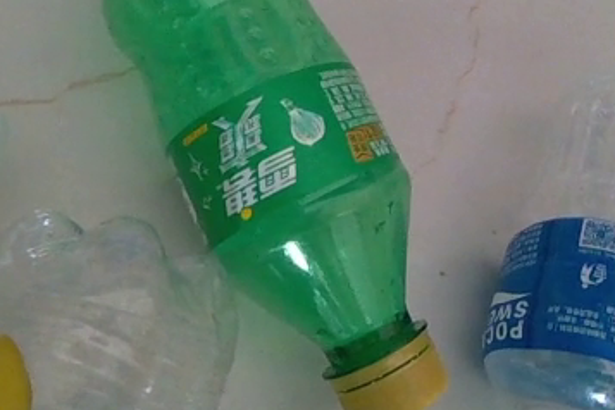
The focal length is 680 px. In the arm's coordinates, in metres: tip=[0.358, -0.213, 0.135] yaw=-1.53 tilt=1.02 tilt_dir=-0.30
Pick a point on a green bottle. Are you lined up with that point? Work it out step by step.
Green bottle: at (291, 173)
Spot straight below the gripper: (216, 407)
Error right in the picture ≈ 0.011 m
Error up in the picture ≈ 0.054 m
Picture right, in the arm's axes = (cos(yaw), sin(yaw)) = (cos(-1.53), sin(-1.53)) = (0.041, -0.999)
Picture up, in the arm's axes = (-sin(yaw), cos(yaw)) = (0.999, 0.041)
Move = error right × picture right + error up × picture up = 0.011 × (0.041, -0.999) + 0.054 × (0.999, 0.041) = (0.054, -0.009) m
Target = tip + move = (0.358, -0.213) + (0.054, -0.009) = (0.412, -0.222) m
Distance to move = √(0.054² + (-0.009)²) = 0.055 m
Lined up (within 0.02 m)? 0.055 ≥ 0.02, so no
